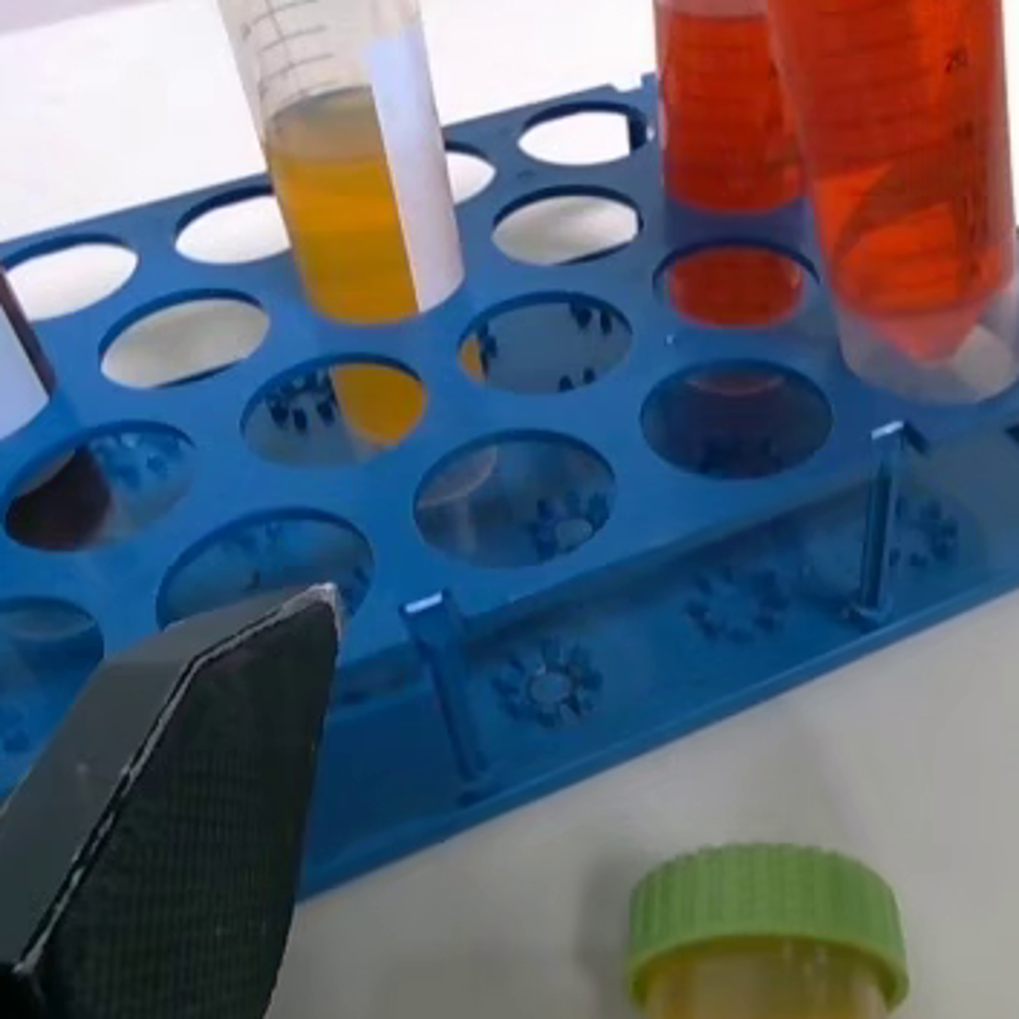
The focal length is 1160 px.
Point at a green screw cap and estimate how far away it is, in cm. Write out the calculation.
Location: (723, 893)
Edge pixels: (634, 921), (900, 927)
Size in the image = sqrt((900 - 634)^2 + (927 - 921)^2) = 266 px
Physical size ≈ 3.5 cm
Depth = focal length * physical size / size in the image = 1160 * 3.5 / 266 = 15.3 cm
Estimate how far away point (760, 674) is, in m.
0.189
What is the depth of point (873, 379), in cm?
17.4
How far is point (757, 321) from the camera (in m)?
0.203
